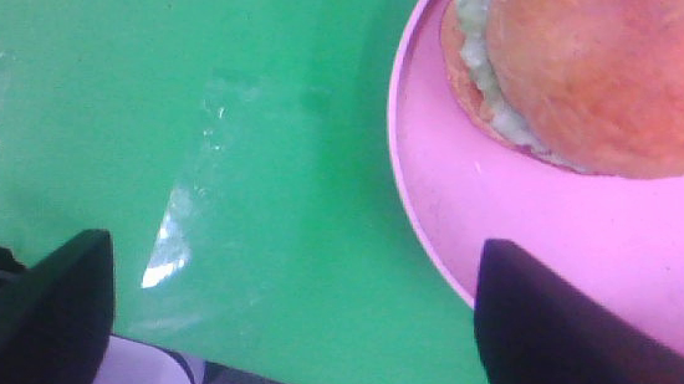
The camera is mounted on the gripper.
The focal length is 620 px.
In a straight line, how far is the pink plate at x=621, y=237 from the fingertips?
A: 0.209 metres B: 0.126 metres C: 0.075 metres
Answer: A
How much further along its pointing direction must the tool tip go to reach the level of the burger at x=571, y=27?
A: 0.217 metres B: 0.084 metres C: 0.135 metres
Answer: B
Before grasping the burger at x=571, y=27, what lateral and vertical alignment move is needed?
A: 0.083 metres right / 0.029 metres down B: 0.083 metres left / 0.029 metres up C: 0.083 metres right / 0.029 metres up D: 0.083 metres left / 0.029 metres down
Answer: C
